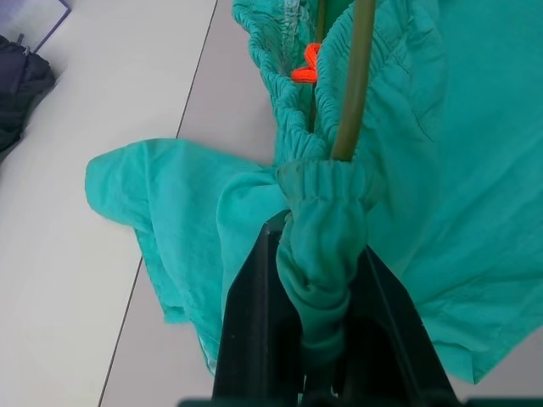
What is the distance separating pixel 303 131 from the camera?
7.8 cm

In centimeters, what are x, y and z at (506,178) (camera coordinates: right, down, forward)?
(12.5, -1.4, 17.7)

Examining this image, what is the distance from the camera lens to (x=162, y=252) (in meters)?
0.215

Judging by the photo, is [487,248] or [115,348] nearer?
[487,248]

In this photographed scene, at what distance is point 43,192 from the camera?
317 mm

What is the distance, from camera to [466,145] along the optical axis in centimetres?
18.4

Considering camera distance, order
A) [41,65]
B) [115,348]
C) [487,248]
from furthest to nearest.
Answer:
[41,65]
[115,348]
[487,248]

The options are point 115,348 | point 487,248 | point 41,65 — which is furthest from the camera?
point 41,65

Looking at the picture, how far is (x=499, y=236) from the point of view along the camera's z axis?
0.563 ft

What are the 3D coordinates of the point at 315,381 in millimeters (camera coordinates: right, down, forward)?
(8, 34, 63)

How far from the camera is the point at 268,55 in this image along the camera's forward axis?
12.0 cm

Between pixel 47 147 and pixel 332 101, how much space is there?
1.158 ft

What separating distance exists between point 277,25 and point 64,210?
0.863 ft

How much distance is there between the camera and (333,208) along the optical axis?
0.198 feet

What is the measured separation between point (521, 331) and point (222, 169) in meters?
0.196

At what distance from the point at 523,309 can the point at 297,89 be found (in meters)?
0.156

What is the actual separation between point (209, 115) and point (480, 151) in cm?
19.5

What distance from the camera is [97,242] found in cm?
27.6

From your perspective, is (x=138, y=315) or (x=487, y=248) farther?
(x=138, y=315)

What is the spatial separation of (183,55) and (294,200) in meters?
0.290

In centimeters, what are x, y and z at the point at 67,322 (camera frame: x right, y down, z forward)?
(-16.5, 9.6, 26.4)

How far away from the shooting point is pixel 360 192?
61mm

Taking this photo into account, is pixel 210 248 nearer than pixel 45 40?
Yes
